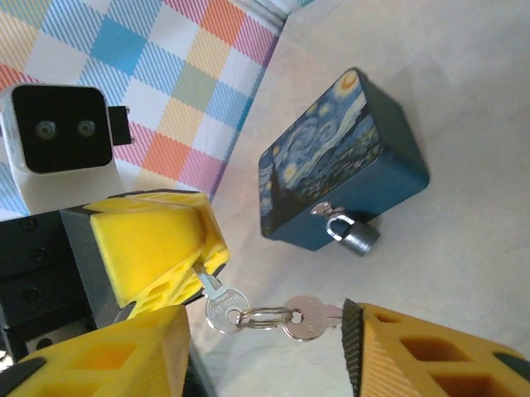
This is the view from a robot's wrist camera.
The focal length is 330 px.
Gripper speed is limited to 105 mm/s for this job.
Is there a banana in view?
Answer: No, there isn't.
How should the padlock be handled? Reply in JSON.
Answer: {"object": "padlock", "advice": "Hold the body steady and avoid pulling on the shackle."}
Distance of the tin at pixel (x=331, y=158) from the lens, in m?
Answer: 0.311 m
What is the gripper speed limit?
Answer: 105 mm/s
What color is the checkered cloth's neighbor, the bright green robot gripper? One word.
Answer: Yellow
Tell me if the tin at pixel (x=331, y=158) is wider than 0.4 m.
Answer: nope
